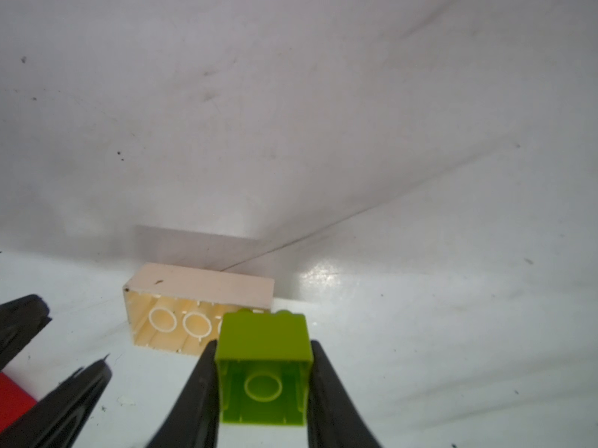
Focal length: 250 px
[request] Judging by the image, how wide do you think the lime-green plastic cube is? Report lengths in cm. Round it. Digits only.
[reply] 3
